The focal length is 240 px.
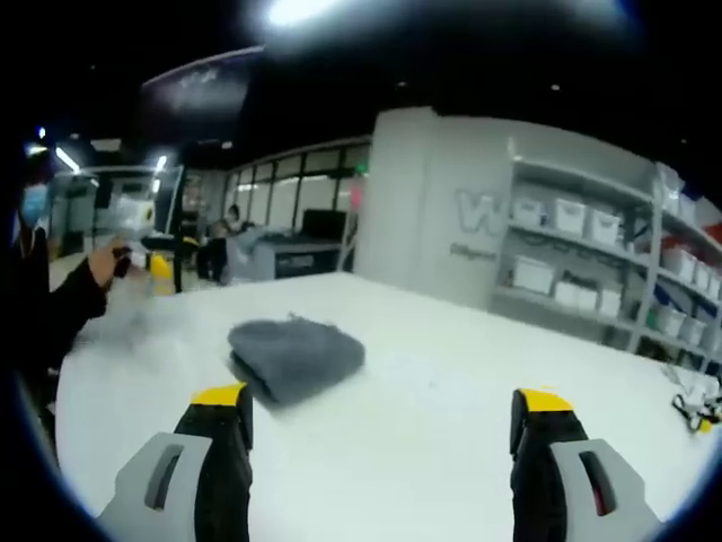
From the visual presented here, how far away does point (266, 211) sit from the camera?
15.106ft

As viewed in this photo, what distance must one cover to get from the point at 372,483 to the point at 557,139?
3041 mm

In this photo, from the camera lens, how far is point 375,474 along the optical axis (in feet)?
0.640

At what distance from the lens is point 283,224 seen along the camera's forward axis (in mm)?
4369

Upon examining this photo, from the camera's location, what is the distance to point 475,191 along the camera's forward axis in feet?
7.526

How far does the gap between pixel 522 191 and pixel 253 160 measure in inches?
215.79

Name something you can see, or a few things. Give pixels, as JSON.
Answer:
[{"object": "dark sleeve", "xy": [51, 322]}]

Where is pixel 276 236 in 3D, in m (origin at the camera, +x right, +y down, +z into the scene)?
(-1.136, -0.507, 2.496)

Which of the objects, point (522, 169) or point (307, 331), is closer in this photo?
point (307, 331)

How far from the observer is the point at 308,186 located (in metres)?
4.026

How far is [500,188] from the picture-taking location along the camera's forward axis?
215.6cm

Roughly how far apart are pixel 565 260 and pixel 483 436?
2.403m

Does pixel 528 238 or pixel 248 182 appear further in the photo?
pixel 248 182

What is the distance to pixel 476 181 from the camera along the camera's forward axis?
2.270 meters

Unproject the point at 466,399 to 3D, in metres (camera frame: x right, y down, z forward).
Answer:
(0.147, 0.195, 0.345)

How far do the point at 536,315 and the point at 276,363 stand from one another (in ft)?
8.111

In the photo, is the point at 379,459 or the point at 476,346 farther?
the point at 476,346

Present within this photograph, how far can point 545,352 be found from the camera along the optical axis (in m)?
0.538
